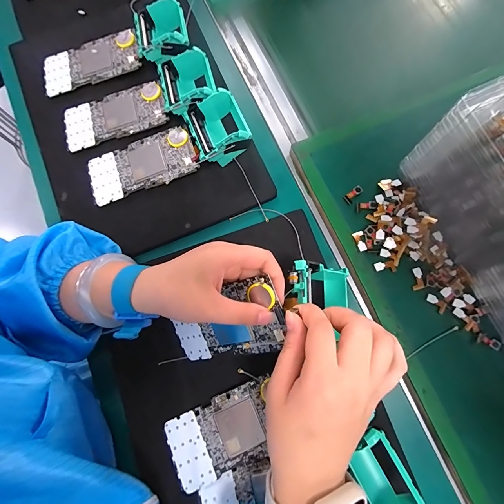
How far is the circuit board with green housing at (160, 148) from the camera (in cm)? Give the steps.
Edge pixels: (94, 198), (242, 116)
Real size ~ 19.4 cm
Apparent size = sqrt((242 - 94)**2 + (198 - 116)**2) = 169 px
Focal length ~ 290 px
Distance from the camera = focal length * real size / apparent size = 290 * 19.4 / 169 = 33.3 cm
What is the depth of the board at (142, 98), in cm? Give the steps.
Edge pixels: (66, 140), (210, 70)
Real size ~ 19.1 cm
Apparent size = sqrt((210 - 66)**2 + (140 - 70)**2) = 160 px
Distance from the camera = focal length * real size / apparent size = 290 * 19.1 / 160 = 34.6 cm
